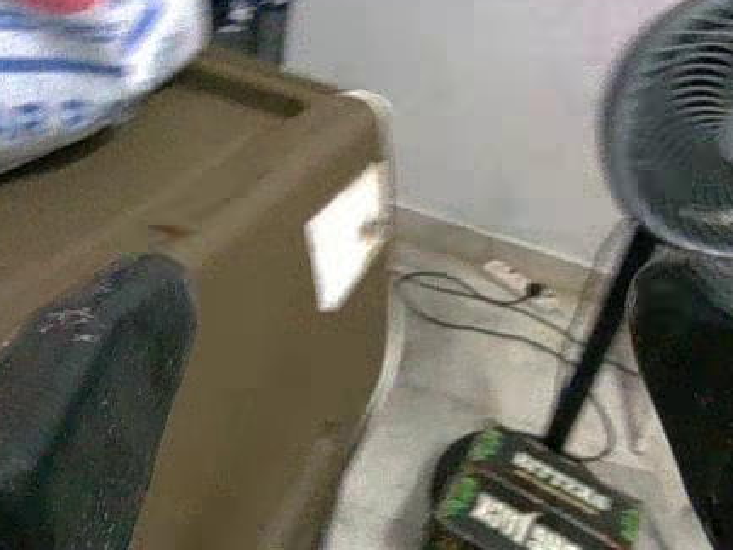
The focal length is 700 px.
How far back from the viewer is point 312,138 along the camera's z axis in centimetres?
34.8

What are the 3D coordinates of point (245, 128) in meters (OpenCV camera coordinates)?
(-0.065, -0.078, 0.366)

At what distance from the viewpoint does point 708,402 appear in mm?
81

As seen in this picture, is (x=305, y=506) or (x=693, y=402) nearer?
(x=693, y=402)

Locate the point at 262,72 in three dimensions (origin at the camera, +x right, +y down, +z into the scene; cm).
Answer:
(-6.1, -12.0, 40.3)

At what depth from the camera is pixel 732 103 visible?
1.990 ft

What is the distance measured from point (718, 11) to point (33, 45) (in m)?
0.558

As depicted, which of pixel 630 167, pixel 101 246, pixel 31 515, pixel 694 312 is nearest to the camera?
pixel 31 515

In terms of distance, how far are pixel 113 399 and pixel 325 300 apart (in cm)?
26.8

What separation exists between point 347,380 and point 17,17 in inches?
9.39

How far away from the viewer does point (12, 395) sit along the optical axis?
0.206 ft

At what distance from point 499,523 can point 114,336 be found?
0.858 m

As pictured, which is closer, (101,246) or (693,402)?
(693,402)

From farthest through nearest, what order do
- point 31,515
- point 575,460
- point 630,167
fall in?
point 575,460, point 630,167, point 31,515

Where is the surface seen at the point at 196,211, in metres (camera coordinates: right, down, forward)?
(-0.069, -0.025, 0.278)

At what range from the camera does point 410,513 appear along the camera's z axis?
100.1 cm

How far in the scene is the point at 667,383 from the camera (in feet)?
0.299

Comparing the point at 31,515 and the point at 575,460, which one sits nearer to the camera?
the point at 31,515

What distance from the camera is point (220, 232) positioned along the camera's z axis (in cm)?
26.5

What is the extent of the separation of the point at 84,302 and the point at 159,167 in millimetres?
258

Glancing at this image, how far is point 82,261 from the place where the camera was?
241 millimetres

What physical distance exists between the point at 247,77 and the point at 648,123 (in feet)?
1.317

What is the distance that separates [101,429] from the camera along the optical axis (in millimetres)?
70
